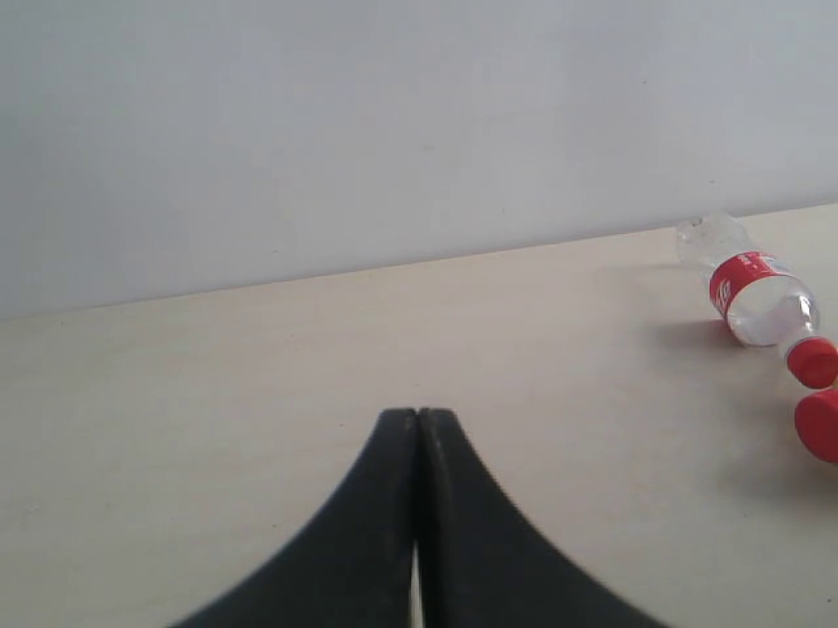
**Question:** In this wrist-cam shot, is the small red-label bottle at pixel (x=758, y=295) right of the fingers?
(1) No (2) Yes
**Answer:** (2)

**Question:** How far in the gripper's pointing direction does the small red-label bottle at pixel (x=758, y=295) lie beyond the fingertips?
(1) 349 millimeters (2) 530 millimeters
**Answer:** (1)

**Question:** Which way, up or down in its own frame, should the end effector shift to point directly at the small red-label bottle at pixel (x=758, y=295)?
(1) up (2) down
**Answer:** (2)

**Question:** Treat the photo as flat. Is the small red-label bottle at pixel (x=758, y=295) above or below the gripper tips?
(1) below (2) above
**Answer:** (2)

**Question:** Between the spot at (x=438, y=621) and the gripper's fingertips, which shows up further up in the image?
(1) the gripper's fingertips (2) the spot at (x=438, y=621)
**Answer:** (1)

